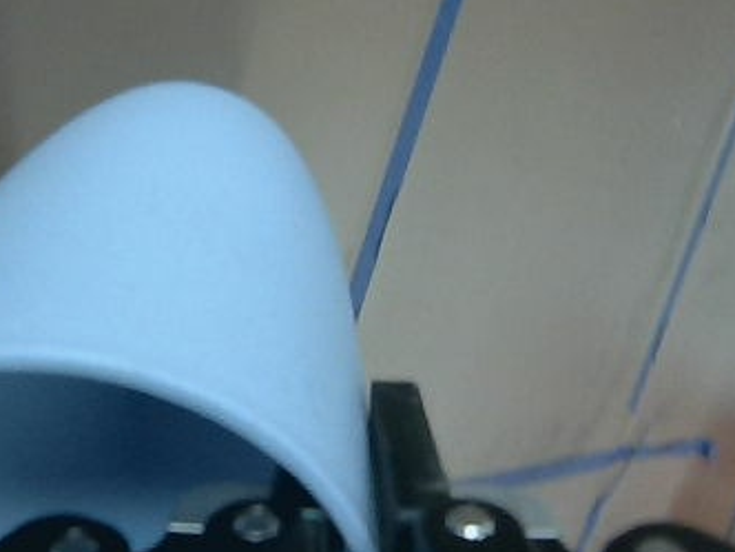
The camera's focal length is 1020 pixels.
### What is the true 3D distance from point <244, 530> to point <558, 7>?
0.254 meters

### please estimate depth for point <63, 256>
0.136 meters

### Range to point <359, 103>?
0.285 meters

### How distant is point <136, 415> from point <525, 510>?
0.103 meters

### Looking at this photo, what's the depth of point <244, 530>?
0.118 meters

